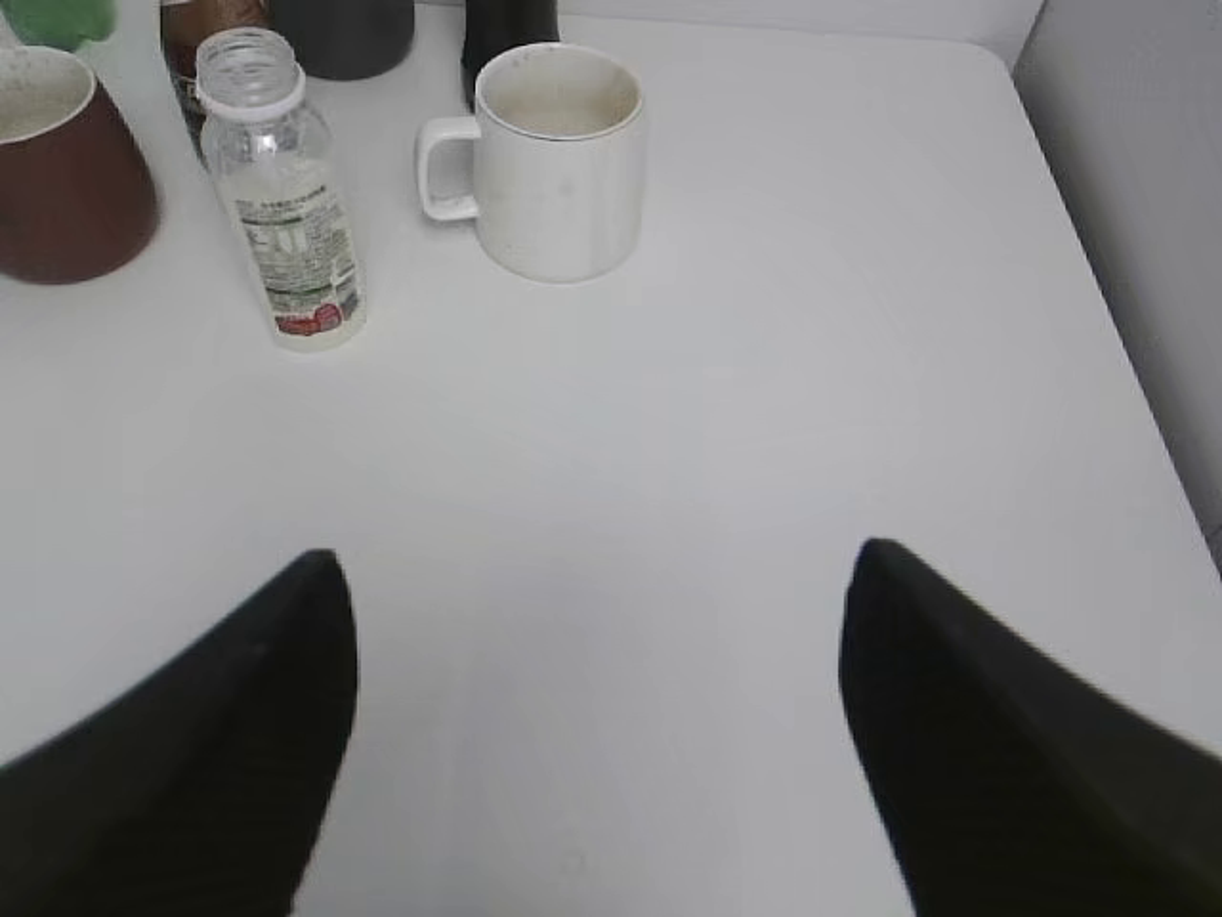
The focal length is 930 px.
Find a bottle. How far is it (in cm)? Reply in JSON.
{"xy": [264, 134], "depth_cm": 36.2}
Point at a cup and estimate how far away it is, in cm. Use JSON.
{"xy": [579, 220], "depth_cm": 45.3}
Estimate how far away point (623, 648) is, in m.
0.364
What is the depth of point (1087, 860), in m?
0.069
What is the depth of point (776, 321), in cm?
47.3
